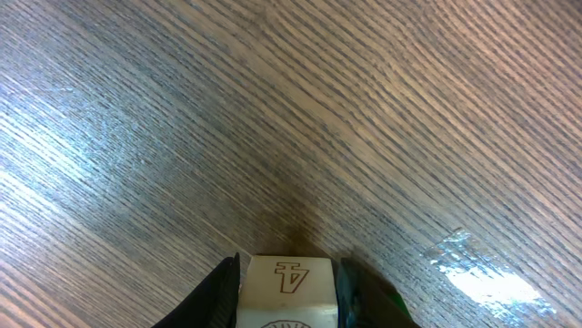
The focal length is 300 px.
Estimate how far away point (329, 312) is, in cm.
8.5
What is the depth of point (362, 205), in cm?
10.9
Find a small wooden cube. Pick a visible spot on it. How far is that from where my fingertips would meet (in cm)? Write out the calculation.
Where the fingertips would meet: at (287, 271), depth ≈ 9.5 cm
Small wooden cube: at (287, 299), depth ≈ 8.8 cm
Forward = object depth − fingertip depth = 8.8 − 9.5 = -0.7 cm
Right of the fingertips ≈ 0.0 cm
Down from the fingertips ≈ 0.6 cm
Distance = √(forward² + right² + down²) = √((-0.7)² + 0.0² + 0.6²) = 0.9 cm
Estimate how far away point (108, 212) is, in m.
0.116
